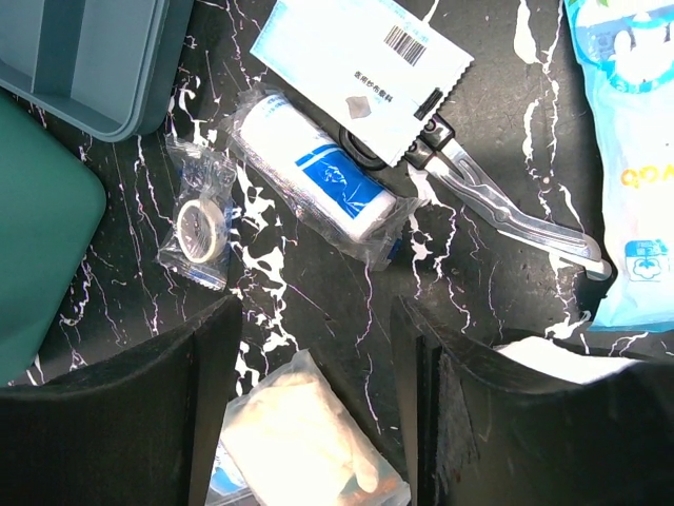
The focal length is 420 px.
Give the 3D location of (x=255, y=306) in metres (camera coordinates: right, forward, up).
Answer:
(-0.052, 0.260, -0.031)

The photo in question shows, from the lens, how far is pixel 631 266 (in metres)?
0.168

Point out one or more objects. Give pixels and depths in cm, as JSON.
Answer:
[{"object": "scissors", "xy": [495, 200], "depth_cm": 19.9}, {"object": "bandage roll", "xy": [316, 174], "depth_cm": 19.7}]

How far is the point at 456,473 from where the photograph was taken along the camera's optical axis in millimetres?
75

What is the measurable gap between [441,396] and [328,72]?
0.559 feet

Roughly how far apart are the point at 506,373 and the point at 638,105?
14.8 cm

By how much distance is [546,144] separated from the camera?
189mm

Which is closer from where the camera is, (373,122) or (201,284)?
(373,122)

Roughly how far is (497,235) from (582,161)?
49mm

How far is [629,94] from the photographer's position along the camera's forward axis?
0.163 m

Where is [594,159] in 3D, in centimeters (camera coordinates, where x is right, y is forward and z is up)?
(11.6, 18.5, 4.4)

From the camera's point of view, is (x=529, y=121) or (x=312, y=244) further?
(x=312, y=244)

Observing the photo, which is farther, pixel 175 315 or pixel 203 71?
pixel 175 315

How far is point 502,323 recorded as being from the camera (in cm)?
21.5

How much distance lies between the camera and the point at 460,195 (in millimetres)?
202

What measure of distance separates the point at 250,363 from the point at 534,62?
23.1cm

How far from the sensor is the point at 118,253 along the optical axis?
0.934ft

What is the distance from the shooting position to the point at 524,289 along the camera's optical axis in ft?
0.680
